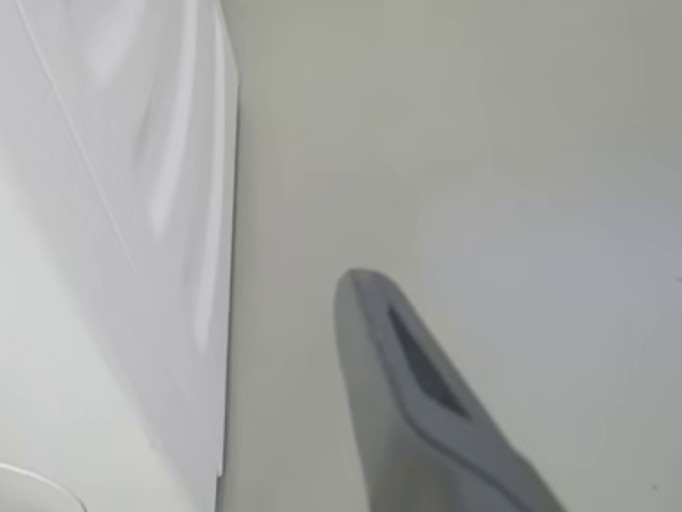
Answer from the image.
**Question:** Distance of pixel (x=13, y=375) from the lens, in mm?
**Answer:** 315 millimeters

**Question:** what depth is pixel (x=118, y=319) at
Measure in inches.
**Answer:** 12.8 inches

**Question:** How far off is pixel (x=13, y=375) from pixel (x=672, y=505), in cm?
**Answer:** 31.0 centimeters

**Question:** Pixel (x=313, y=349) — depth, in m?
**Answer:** 0.530 meters

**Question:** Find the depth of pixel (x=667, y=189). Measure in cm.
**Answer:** 57.1 centimeters

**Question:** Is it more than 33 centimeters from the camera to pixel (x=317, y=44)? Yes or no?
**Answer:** Yes

